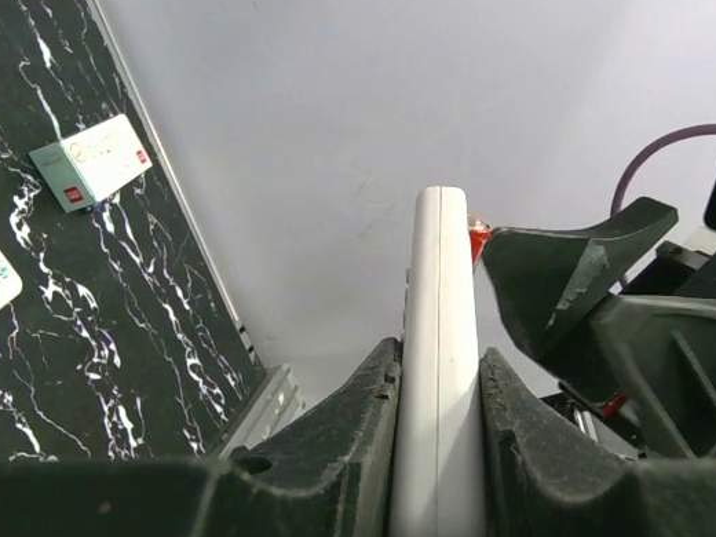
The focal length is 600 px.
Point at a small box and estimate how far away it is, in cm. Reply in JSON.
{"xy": [88, 163], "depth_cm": 50.3}
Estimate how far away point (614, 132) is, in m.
0.715
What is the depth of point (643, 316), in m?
0.184
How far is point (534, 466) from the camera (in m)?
0.074
